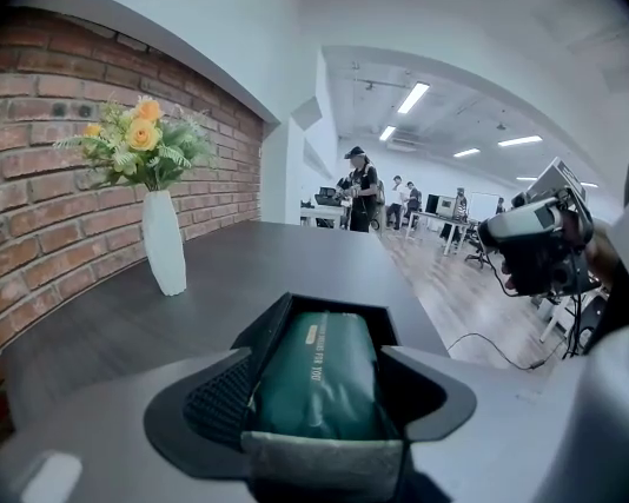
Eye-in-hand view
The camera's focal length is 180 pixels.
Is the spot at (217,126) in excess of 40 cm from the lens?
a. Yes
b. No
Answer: a
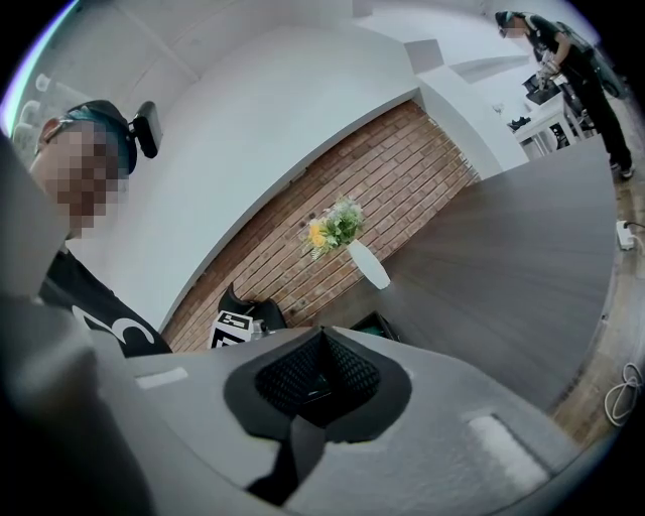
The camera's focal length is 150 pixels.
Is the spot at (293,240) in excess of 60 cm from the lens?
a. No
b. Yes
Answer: b
